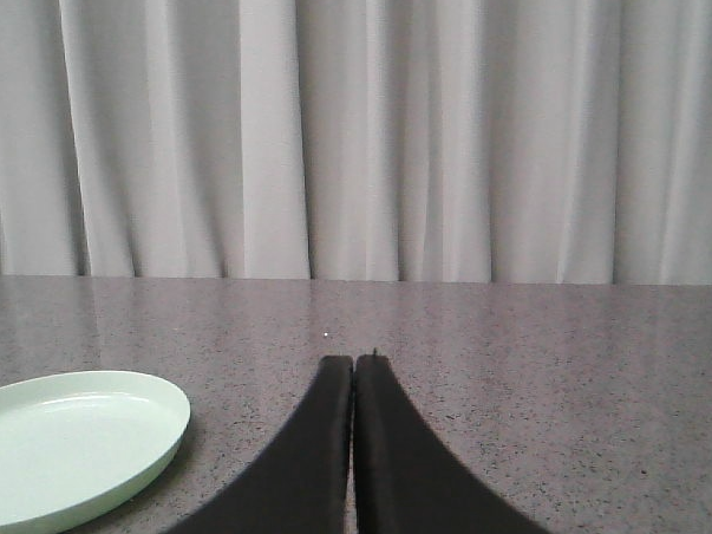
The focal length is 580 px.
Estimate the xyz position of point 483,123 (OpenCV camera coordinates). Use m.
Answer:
(0.169, -0.190, 0.761)

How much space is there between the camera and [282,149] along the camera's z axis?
74.7cm

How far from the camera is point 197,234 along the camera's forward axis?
2.577 ft

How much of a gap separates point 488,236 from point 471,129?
152 mm

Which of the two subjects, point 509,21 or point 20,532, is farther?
point 509,21

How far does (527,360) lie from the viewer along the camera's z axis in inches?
20.29

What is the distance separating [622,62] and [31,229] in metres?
0.82

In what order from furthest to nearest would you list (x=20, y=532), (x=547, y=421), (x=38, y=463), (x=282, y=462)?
(x=547, y=421)
(x=38, y=463)
(x=20, y=532)
(x=282, y=462)

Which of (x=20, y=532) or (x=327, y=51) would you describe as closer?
(x=20, y=532)

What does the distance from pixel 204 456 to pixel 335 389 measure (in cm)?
30.9

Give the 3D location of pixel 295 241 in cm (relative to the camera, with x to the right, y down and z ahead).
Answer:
(-8.1, -3.5, 78.1)

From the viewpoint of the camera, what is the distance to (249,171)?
2.467ft

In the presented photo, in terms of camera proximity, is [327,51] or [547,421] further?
[327,51]

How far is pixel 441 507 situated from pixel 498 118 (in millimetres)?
758

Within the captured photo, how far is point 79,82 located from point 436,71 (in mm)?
466

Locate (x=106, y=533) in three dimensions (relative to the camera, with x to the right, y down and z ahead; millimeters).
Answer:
(-131, 140, 309)

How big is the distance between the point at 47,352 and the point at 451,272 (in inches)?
19.77

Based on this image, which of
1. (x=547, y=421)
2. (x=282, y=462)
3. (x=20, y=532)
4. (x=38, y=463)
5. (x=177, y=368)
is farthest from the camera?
(x=177, y=368)

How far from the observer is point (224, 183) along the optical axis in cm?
76.9

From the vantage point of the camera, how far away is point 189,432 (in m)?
0.40

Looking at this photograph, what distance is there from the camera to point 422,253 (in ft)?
2.64

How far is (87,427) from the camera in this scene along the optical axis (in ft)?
1.34

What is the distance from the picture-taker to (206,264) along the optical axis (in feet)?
2.60
